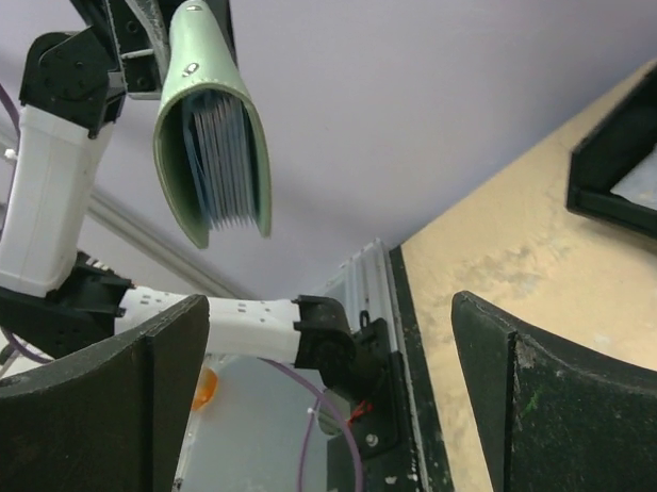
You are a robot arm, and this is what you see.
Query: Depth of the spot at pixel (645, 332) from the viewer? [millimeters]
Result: 353 millimetres
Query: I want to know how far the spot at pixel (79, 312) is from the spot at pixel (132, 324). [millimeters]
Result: 50 millimetres
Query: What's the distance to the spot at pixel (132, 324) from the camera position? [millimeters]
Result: 427 millimetres
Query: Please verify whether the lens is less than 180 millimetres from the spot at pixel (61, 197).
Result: no
